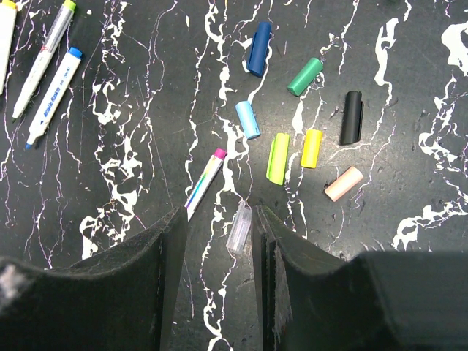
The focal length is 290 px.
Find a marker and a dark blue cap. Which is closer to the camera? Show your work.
Marker: pixel (72, 58), depth ≈ 27.0 cm
Dark blue cap: pixel (259, 47), depth ≈ 23.4 cm
Comparison: 23.4 < 27.0
Closer to the camera: dark blue cap
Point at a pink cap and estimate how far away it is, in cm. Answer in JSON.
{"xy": [220, 153], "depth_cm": 24.7}
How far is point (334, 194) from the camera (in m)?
0.23
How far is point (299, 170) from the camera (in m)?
0.24
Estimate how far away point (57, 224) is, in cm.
29.1
